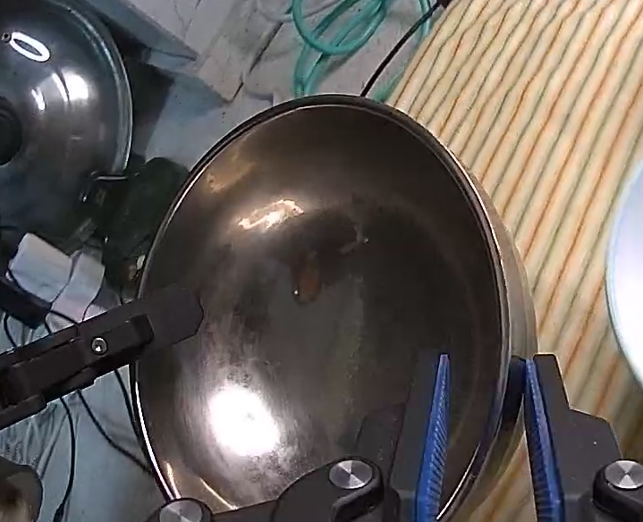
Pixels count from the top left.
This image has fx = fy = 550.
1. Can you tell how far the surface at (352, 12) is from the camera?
~0.415 metres
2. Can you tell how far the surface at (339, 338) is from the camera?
~0.179 metres
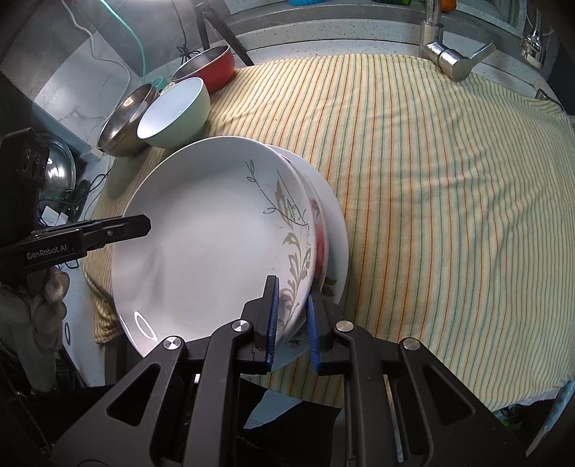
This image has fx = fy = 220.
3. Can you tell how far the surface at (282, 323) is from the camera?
~0.110 metres
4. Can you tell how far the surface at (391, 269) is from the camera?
~0.155 metres
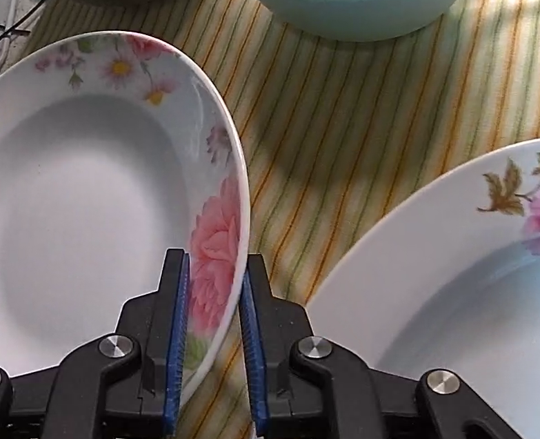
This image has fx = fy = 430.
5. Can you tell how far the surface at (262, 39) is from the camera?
~0.189 metres
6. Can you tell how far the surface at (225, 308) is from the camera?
~0.110 metres
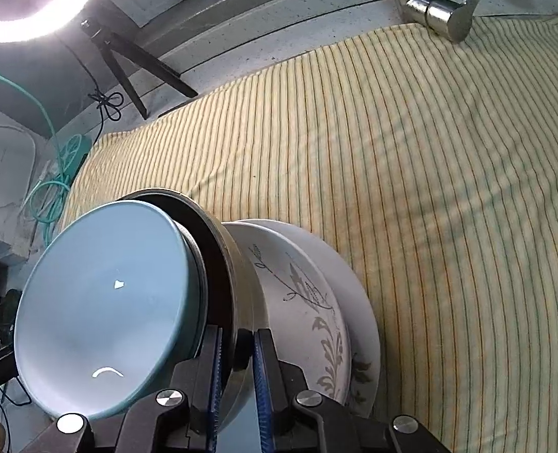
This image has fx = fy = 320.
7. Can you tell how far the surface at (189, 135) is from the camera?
~0.357 metres
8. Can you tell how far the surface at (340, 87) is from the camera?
~0.286 metres
